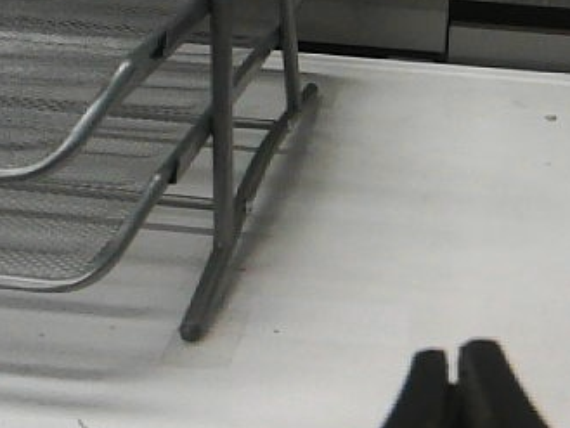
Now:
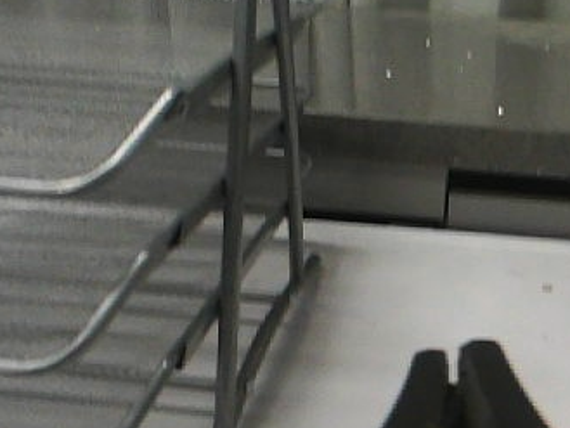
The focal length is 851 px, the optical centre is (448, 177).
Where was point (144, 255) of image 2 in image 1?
[127, 64]
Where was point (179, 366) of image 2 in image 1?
[172, 181]
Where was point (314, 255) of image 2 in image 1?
[311, 84]
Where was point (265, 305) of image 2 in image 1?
[262, 130]
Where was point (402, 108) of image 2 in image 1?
out of view
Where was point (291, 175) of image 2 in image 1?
out of view
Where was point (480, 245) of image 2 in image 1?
[482, 78]
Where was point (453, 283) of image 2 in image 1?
[454, 114]
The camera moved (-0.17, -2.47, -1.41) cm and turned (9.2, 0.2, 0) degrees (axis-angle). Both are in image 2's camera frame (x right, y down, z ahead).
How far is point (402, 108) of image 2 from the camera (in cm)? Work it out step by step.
In image 1: out of view, so can't triangulate
Depth ~ 72.1 cm
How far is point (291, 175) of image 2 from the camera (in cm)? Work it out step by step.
In image 1: out of view, so can't triangulate
Depth ~ 53.6 cm
